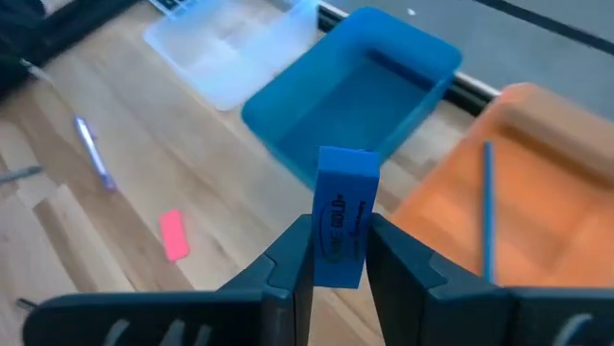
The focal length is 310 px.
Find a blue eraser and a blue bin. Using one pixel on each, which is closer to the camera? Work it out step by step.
Blue eraser: pixel (343, 207), depth ≈ 9.3 cm
Blue bin: pixel (360, 86), depth ≈ 35.8 cm
Comparison: 9.3 < 35.8
Closer: blue eraser
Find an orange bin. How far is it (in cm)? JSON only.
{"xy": [537, 192], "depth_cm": 28.2}
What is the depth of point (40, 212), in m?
0.348
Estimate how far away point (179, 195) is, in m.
0.333
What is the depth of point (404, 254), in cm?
7.5
